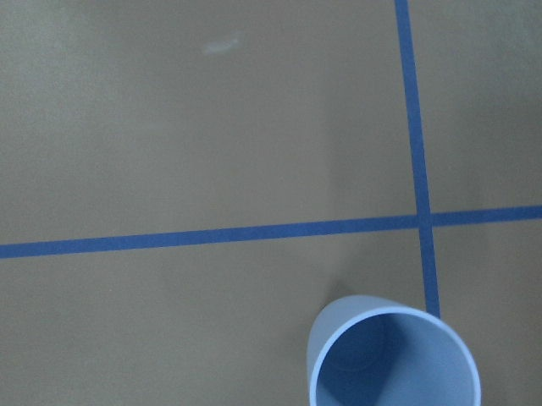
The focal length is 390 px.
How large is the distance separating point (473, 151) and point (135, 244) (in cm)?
26.4

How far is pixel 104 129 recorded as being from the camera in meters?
0.300

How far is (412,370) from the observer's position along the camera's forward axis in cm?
24.6

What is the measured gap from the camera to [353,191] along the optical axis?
29.6 centimetres

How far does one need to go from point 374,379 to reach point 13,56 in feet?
1.186

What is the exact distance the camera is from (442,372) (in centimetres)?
21.4

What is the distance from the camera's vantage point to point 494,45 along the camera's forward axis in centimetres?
30.4

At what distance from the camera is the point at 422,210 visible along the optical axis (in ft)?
0.969

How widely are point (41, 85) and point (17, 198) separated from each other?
89 mm

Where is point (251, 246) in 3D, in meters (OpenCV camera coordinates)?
(-0.015, 0.031, 0.294)

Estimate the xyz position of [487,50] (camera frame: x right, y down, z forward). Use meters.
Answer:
(0.167, -0.120, 0.304)

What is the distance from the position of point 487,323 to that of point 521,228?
7.5 centimetres

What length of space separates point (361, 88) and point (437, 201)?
10.4 centimetres

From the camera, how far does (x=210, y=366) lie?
28.8 centimetres

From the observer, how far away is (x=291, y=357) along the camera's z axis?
0.946ft

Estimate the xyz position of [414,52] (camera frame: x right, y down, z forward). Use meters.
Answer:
(0.110, -0.118, 0.304)

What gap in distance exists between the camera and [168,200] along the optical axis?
0.970 ft

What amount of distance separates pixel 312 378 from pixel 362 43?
0.244 meters
